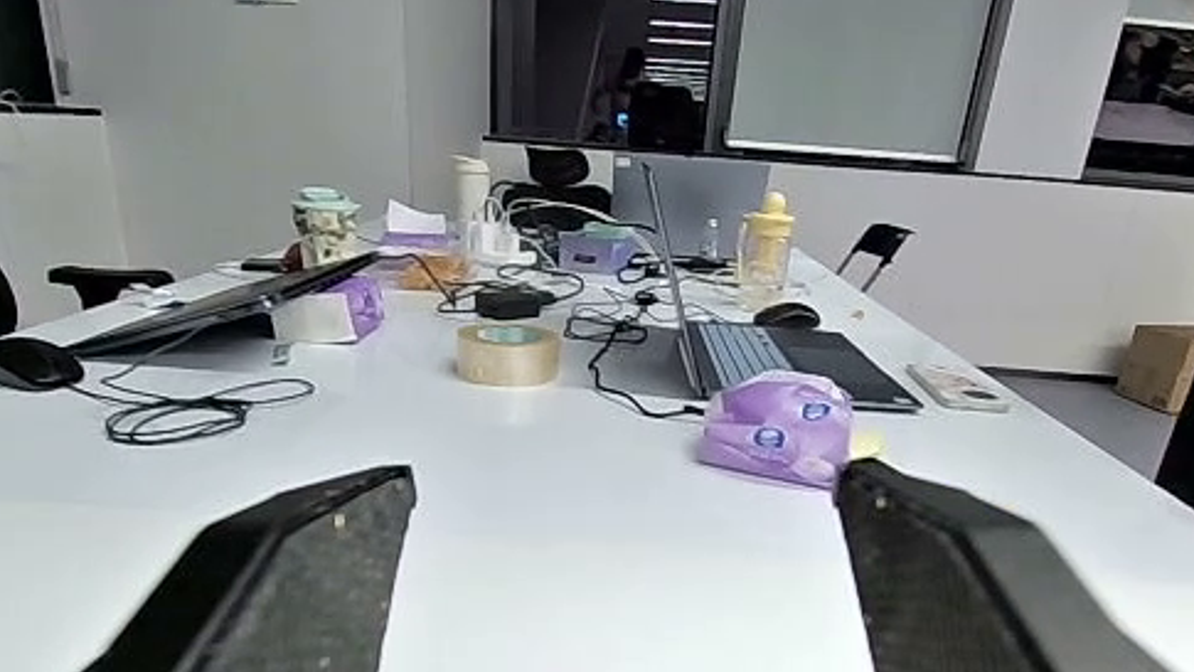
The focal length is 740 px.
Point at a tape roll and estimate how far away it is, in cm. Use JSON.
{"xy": [498, 353], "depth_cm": 76.4}
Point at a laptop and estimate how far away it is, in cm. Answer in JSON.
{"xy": [722, 353], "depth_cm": 89.3}
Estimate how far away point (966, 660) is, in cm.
6.7
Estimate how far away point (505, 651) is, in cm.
38.1
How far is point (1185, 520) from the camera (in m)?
0.60
